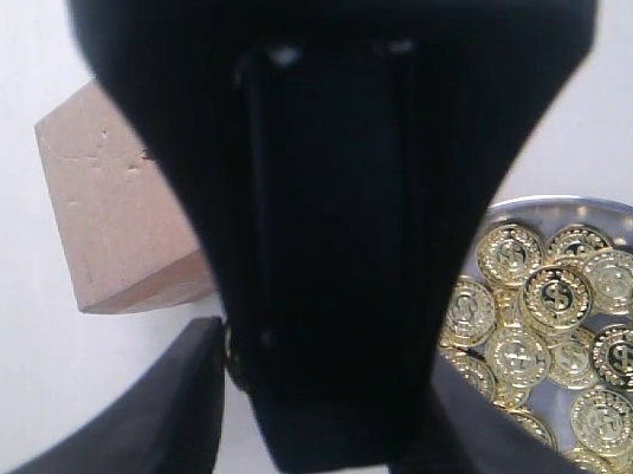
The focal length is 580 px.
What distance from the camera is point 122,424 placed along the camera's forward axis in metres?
0.078

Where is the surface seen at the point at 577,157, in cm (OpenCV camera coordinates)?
(14.4, -4.4, 32.5)

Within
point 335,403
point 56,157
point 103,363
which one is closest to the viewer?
point 335,403

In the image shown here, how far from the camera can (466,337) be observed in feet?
1.120

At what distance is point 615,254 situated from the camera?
31.1 cm

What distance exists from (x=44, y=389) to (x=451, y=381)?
1.675 ft

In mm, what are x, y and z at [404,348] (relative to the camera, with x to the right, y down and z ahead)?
(12, 15, 80)

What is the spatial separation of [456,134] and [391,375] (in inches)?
1.43

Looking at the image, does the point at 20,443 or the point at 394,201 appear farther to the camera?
the point at 20,443

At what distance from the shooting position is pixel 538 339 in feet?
1.072

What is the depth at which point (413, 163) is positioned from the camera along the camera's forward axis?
0.065 m

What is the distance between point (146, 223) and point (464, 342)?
195 mm

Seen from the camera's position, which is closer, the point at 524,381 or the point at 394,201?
the point at 394,201

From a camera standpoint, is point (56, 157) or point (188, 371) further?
point (56, 157)

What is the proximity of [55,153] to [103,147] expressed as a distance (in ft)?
0.145

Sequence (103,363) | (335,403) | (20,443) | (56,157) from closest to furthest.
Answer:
1. (335,403)
2. (56,157)
3. (103,363)
4. (20,443)

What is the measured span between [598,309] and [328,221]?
0.290 metres

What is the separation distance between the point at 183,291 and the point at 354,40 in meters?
0.344

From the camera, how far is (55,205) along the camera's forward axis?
36.8cm

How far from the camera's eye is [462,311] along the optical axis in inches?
13.53

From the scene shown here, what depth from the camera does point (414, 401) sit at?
90 mm

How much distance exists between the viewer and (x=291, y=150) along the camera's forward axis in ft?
0.212

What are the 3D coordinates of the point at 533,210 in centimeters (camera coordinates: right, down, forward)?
(12.0, -1.5, 32.7)
